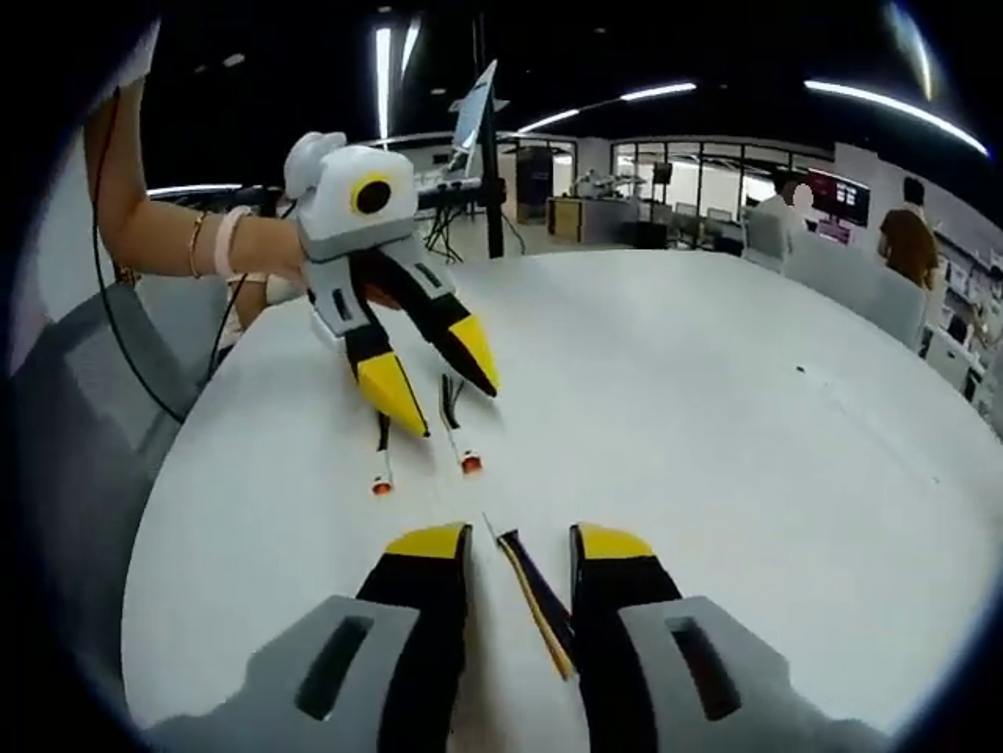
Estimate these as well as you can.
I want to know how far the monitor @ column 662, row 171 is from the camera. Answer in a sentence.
The monitor @ column 662, row 171 sits about 3.629 m away.
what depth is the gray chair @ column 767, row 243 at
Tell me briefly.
1.492 m or so.
